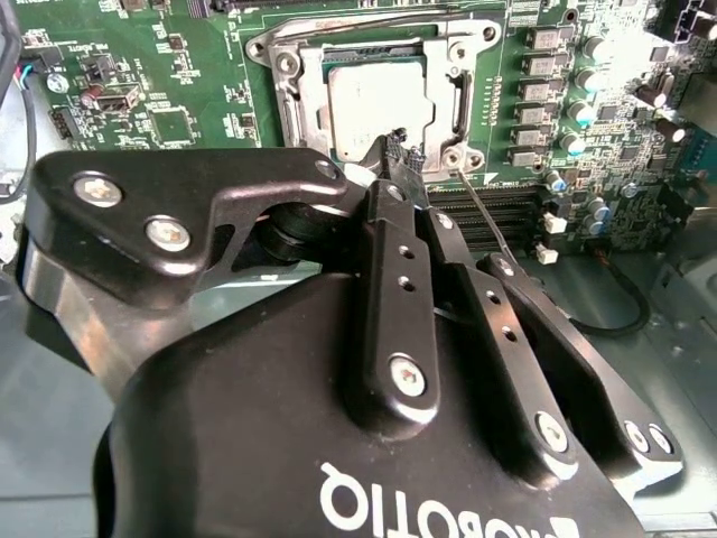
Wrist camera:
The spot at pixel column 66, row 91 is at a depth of 18.7 cm.
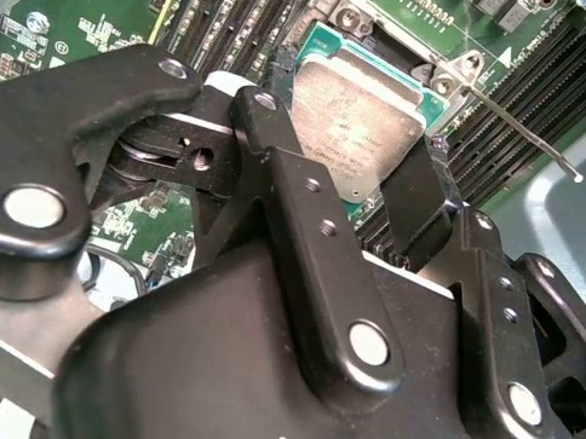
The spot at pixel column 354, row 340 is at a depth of 6.6 cm.
